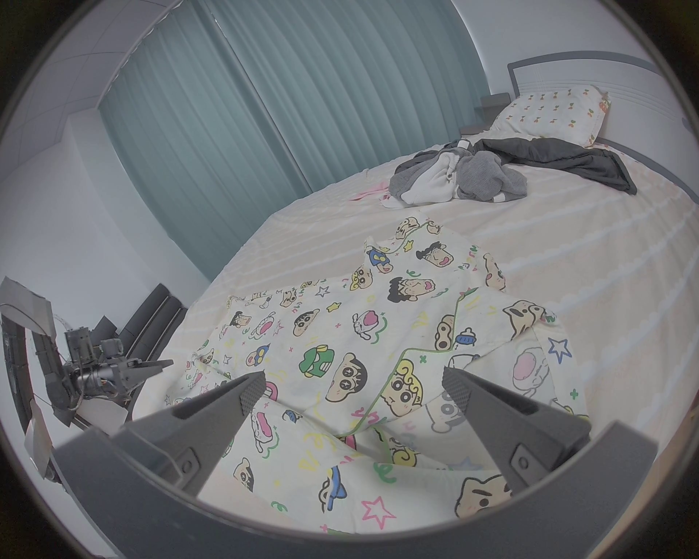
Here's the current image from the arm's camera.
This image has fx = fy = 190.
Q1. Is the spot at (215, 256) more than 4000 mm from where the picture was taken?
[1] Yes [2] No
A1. [2]

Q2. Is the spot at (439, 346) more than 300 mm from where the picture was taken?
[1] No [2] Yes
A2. [1]

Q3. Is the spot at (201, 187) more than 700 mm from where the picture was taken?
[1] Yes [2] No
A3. [1]

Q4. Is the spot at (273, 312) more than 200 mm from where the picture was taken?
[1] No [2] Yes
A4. [2]

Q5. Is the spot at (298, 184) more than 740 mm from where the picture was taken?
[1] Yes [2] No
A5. [1]

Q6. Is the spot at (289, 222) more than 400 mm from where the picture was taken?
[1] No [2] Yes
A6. [2]

